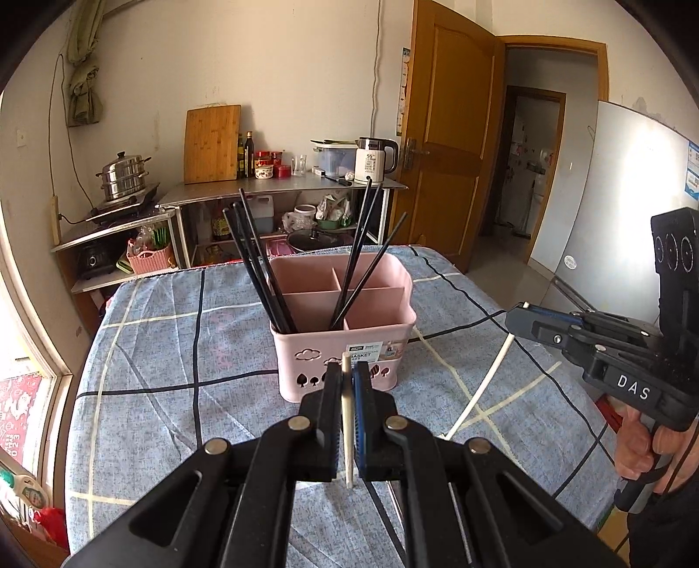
Looking through the camera, the cutting board @ (212, 144) is about 113 centimetres away.
The camera sees the cloth @ (175, 350) at a depth of 33 centimetres.
Weighing the kettle @ (376, 160) against the wooden door @ (450, 166) for camera distance, the nearer is the kettle.
The vector from the cloth @ (175, 350) to the cutting board @ (212, 144) has a length of 129 centimetres.
The spot at (510, 199) sits 297 centimetres from the camera.
The pink divided basket @ (306, 350) is at a depth of 26 centimetres.
The estimated distance from the kettle @ (376, 160) to the spot at (259, 143) is 68 centimetres.
